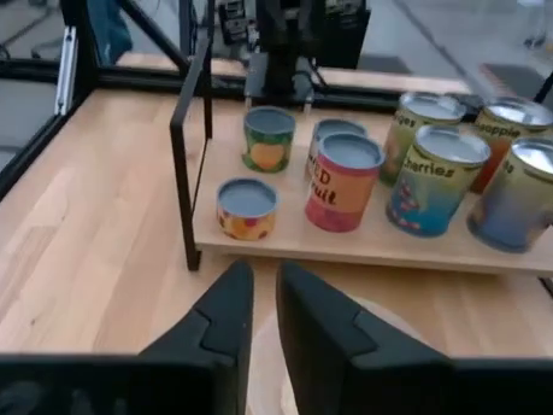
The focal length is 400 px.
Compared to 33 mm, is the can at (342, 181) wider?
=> yep
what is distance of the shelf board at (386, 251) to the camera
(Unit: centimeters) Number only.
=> 40.2
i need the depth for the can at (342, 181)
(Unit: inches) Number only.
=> 14.8
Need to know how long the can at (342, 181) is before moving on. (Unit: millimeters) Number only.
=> 102
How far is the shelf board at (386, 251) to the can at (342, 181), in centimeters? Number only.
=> 9.1
